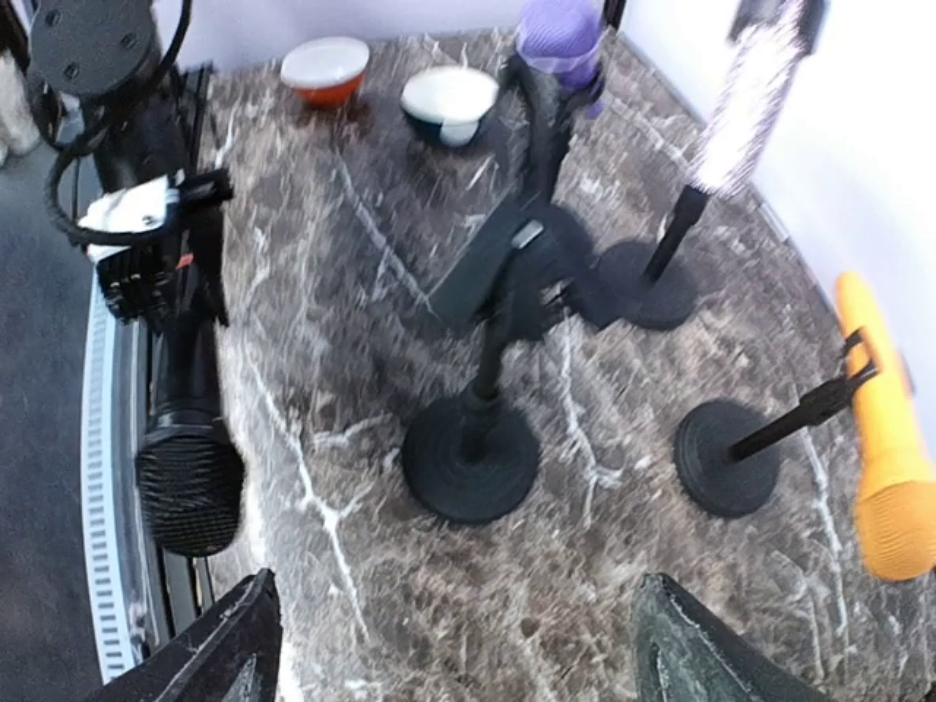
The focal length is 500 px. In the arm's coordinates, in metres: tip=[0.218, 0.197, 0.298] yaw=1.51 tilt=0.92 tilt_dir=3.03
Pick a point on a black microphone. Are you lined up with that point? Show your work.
Black microphone: pixel (190, 464)
Spot straight below the gripper: (434, 592)
Offset right in the picture ≈ -0.100 m
Offset up in the picture ≈ 0.045 m
Picture right, in the arm's axes = (cos(yaw), sin(yaw)) = (cos(1.51), sin(1.51)) = (0.061, 0.998)
Picture up, in the arm's axes = (-sin(yaw), cos(yaw)) = (-0.998, 0.061)
Move = offset right × picture right + offset up × picture up = -0.100 × (0.061, 0.998) + 0.045 × (-0.998, 0.061) = (-0.051, -0.097) m
Target = tip + move = (0.218, 0.197) + (-0.051, -0.097) = (0.167, 0.100) m
Distance to move = √((-0.051)² + (-0.097)²) = 0.110 m
Lined up (within 0.02 m)? 0.110 ≥ 0.02, so no
